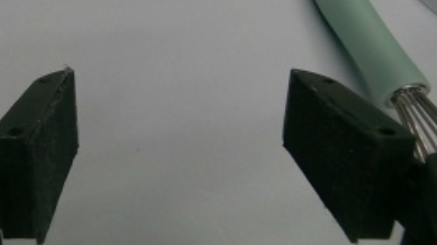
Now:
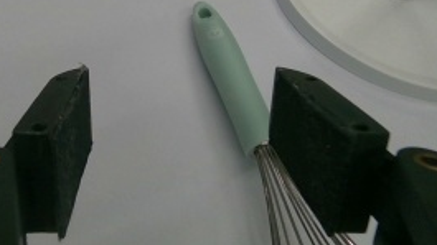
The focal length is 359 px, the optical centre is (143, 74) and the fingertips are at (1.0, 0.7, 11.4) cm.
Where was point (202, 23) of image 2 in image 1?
out of view
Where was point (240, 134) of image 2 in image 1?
[370, 80]
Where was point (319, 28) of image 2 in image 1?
out of view
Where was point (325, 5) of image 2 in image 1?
out of view
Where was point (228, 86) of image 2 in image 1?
[356, 29]
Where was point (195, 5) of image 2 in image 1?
out of view
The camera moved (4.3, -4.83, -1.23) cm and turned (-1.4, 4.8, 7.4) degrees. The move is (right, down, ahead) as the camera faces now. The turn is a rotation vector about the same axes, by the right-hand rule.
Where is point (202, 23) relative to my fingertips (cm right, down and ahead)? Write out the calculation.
Match in image 1: out of view, so can't triangulate
Depth ≈ 24.1 cm
Right of the camera = (x - centre x) * depth / focal length = (202 - 143) * 24.1 / 359 = 4.0 cm
Down from the camera = (y - centre y) * depth / focal length = (23 - 74) * 24.1 / 359 = -3.4 cm
From the fingertips = (right, down, depth) - fingertips = (4.0, -3.4, 24.1) - (1.0, 0.7, 11.4) = (3.0, -4.1, 12.7) cm
Between the fingers? no
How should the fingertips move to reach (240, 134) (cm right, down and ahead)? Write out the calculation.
Match in image 1: (370, 80)
Lens distortion: small
Corrected for the turn = (370, 80) rotated by (1.4, -4.8, -7.4) degrees = (329, 45)
Disparity in x = 329 - 240 = 89 px
Pixels from centre = 329 - 143 = 186 px
Depth = (focal length * move right - pixels from centre * move ahead) / disparity = (359 * 4.3 - 186 * (-1.23)) / 89 = (1543.7 - (-228.78)) / 89 = 1772.48 / 89 = 19.9 cm
Right of the camera = (x - centre x) * depth / focal length = (240 - 143) * 19.9 / 359 = 5.4 cm
Down from the camera = (y - centre y) * depth / focal length = (134 - 74) * 19.9 / 359 = 3.3 cm
From the fingertips = (right, down, depth) - fingertips = (5.4, 3.3, 19.9) - (1.0, 0.7, 11.4) = (4.4, 2.6, 8.5) cm
Between the fingers? no
